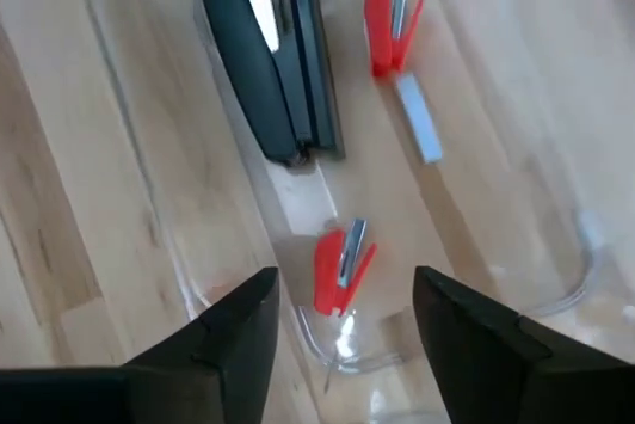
Right now, the stapler at pixel 266,34 is 11.7 cm from the gripper tips.
In camera coordinates, the small red staple remover at pixel 338,246 has a depth of 17.7 cm.
